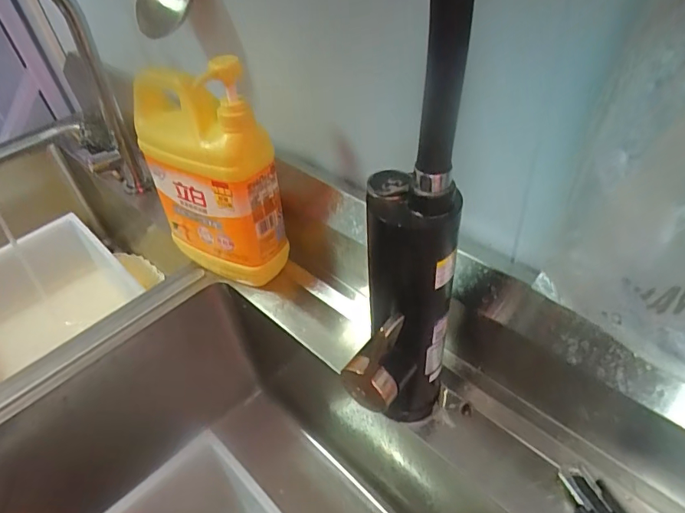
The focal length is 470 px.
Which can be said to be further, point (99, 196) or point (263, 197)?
point (99, 196)

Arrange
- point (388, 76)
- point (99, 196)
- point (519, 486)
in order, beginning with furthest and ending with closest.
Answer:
point (99, 196) > point (388, 76) > point (519, 486)

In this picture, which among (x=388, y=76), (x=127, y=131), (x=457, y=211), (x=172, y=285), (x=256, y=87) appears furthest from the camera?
(x=127, y=131)

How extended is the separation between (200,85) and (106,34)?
36.5cm

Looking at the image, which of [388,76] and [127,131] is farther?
[127,131]

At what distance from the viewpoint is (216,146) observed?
1.406 ft

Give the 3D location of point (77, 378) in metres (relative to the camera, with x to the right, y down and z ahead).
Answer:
(-0.271, 0.125, 0.481)

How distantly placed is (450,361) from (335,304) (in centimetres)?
14.0

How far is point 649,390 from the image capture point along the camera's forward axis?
0.312m

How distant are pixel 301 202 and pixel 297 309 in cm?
11.8

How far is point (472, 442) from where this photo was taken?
40.0 cm

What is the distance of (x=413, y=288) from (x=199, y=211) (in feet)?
0.861

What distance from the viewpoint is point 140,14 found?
48.9cm

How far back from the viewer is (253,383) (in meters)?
0.685

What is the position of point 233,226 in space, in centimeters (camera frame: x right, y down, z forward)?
(-10.9, -3.0, 47.0)

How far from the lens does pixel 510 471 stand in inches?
14.88

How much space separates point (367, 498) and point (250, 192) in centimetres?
39.6

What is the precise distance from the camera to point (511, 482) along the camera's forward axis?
371 mm

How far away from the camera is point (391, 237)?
11.48 inches

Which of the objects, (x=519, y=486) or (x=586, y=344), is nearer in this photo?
(x=586, y=344)

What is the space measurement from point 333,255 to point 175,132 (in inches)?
7.86

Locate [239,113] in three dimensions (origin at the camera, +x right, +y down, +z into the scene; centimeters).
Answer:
(-8.8, -12.2, 40.2)

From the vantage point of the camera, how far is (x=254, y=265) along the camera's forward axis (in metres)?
0.498
